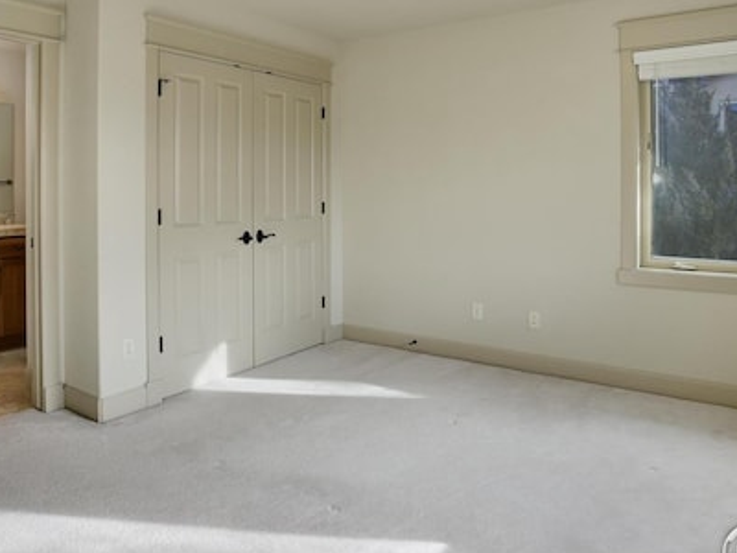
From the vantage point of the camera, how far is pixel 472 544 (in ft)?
7.65

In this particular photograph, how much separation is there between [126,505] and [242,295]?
6.55ft

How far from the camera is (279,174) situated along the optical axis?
184 inches

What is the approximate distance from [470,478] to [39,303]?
8.40 ft

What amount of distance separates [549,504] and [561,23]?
118 inches

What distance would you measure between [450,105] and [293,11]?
1.30m

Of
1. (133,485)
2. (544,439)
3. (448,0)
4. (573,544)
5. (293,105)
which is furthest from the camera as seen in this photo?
(293,105)

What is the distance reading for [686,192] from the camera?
12.9 ft

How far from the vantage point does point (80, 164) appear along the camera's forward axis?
11.5 ft

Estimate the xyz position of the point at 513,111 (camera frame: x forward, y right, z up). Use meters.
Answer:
(4.35, 1.00, 1.15)

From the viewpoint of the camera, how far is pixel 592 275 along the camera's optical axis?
4.19 metres

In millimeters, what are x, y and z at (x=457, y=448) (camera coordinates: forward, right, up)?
(3182, 432, -824)

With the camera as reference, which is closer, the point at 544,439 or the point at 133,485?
the point at 133,485

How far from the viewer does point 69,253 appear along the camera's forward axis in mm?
3637

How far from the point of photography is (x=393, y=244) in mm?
5062

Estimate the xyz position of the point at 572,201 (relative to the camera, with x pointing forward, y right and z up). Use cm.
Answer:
(420, 134, 50)

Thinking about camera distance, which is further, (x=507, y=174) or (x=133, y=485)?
(x=507, y=174)

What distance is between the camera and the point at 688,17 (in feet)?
12.0

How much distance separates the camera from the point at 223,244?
14.0ft

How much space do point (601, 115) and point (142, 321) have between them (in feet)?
10.2

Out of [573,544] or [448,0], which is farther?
[448,0]

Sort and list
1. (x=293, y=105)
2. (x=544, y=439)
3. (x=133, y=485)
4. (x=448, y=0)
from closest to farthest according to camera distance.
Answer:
(x=133, y=485) → (x=544, y=439) → (x=448, y=0) → (x=293, y=105)

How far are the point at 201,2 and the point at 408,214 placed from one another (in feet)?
6.99
